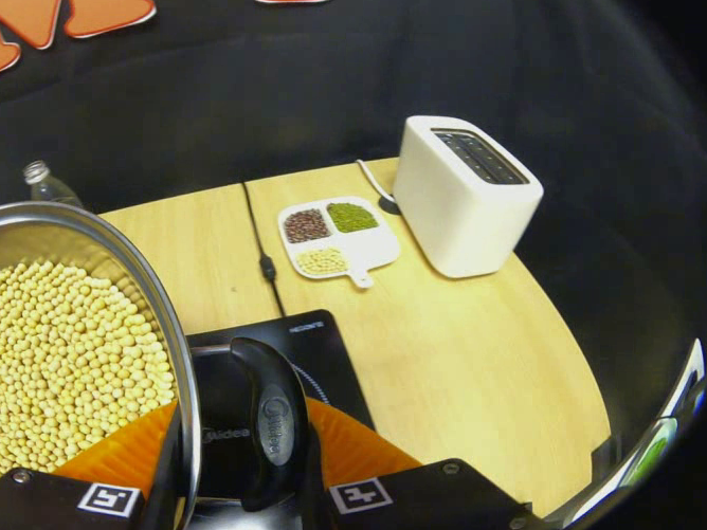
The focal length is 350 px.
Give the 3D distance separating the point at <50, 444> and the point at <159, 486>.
11 cm.

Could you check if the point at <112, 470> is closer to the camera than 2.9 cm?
No.

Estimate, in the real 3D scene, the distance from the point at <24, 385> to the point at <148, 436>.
11 cm.

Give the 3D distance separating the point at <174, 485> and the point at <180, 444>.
2 cm.

